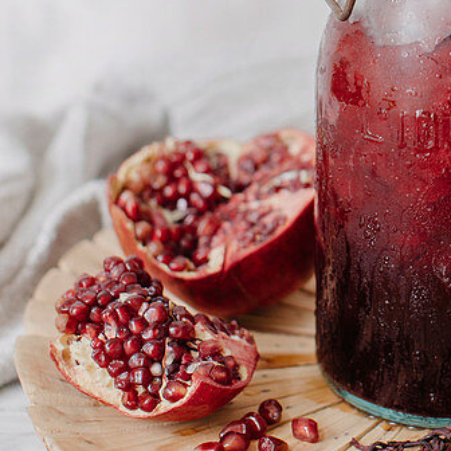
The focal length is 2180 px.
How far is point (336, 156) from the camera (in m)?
0.765
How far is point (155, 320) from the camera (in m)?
0.772
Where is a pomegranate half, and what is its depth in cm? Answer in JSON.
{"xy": [220, 218], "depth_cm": 87.8}
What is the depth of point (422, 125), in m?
0.739
